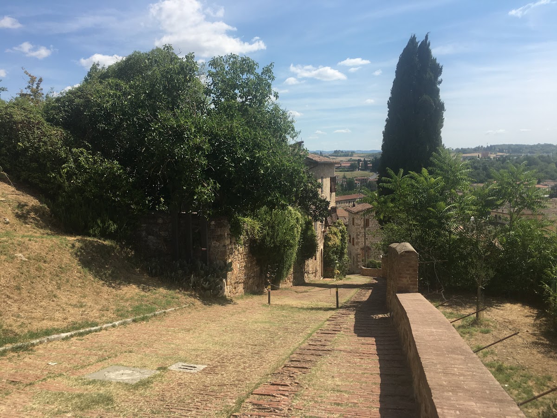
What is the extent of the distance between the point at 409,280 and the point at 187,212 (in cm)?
850

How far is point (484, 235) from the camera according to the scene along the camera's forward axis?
1366cm

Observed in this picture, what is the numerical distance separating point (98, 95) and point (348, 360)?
1405cm

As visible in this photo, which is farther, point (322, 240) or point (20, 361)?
point (322, 240)

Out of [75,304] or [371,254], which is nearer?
[75,304]

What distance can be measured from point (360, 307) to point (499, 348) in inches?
208

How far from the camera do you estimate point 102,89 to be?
53.3 feet

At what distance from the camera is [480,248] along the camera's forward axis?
44.8 ft

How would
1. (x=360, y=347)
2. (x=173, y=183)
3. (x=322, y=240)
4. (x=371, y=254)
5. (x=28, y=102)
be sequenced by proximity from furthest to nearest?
(x=371, y=254) → (x=322, y=240) → (x=28, y=102) → (x=173, y=183) → (x=360, y=347)

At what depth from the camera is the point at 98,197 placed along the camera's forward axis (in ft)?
44.7

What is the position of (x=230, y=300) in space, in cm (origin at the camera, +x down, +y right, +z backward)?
(333, -175, -1459)

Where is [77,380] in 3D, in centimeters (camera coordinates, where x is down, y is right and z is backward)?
(251, -294, -587)

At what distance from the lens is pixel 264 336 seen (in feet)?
30.4

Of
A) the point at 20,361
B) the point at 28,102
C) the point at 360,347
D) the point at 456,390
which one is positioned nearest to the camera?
the point at 456,390

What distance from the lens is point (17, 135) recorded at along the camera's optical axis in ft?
47.8

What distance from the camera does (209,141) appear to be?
1348cm

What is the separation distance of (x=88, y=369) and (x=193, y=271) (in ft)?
25.5

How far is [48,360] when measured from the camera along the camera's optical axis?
6609 mm

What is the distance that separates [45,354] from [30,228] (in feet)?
22.9

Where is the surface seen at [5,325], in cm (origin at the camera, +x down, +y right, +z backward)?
(217, -507, -743)

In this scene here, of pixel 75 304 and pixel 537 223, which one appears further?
pixel 537 223

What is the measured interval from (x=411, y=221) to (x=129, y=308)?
10580 mm

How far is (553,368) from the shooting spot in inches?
285
